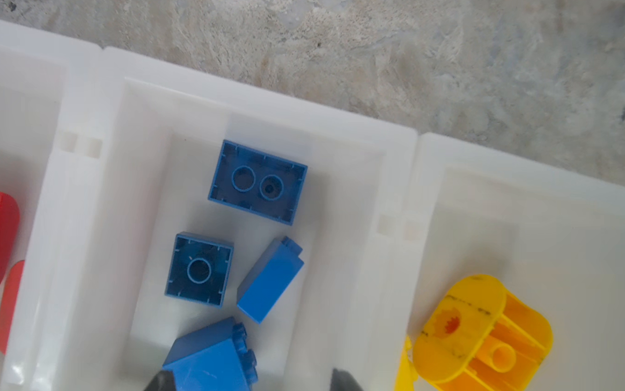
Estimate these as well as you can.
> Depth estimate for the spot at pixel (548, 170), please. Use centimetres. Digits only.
13.4
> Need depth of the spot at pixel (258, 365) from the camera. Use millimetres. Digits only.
185
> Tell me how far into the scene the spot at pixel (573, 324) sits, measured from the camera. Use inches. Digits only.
6.8
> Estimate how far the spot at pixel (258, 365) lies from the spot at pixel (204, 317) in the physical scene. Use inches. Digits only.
1.7
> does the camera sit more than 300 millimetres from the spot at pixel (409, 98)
Nope.
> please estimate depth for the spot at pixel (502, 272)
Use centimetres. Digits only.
21.7
